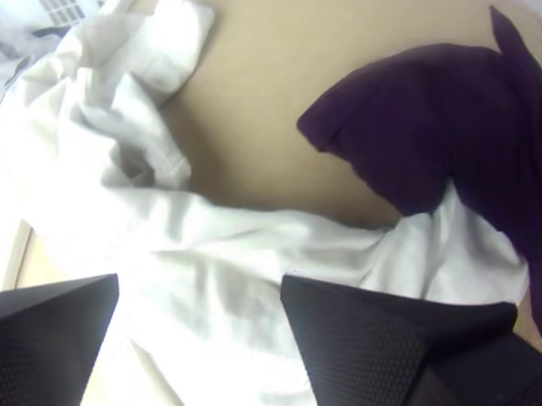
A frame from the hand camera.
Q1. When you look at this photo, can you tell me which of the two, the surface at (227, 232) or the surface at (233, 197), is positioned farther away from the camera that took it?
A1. The surface at (233, 197).

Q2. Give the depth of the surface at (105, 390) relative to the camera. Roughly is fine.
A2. Somewhere near 0.16 metres.

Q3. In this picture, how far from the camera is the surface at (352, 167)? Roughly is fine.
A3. Around 0.19 metres.

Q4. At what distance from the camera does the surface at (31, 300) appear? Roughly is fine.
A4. Approximately 0.05 metres.

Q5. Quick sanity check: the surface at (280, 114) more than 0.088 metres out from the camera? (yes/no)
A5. Yes

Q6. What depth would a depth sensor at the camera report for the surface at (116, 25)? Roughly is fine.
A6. Maybe 0.22 metres.

